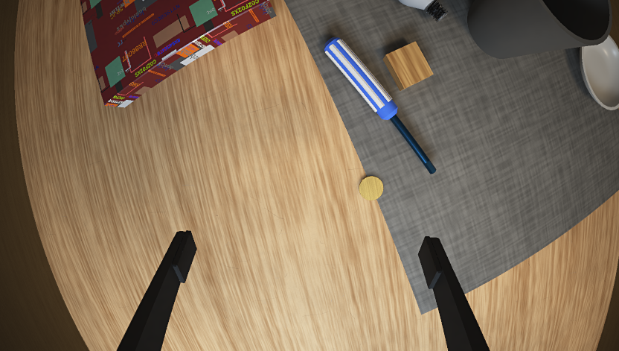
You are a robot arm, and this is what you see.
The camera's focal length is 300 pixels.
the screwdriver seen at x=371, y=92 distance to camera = 7.8 inches
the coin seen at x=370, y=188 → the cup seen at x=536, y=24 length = 6.4 inches
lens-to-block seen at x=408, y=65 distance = 7.7 inches
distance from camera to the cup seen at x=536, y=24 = 4.6 inches
